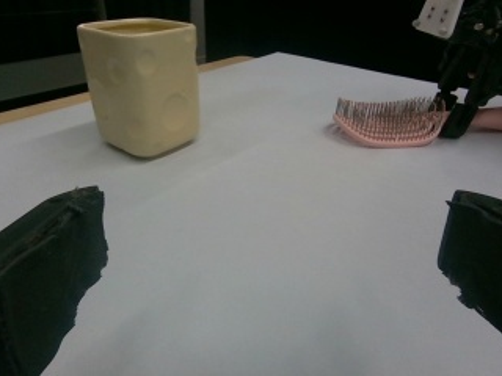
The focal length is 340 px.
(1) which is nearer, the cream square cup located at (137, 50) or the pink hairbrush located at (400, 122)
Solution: the cream square cup
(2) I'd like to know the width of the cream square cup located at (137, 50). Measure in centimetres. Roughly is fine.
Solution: 10 cm
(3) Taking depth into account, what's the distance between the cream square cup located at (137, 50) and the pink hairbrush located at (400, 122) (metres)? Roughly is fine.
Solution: 0.29 m
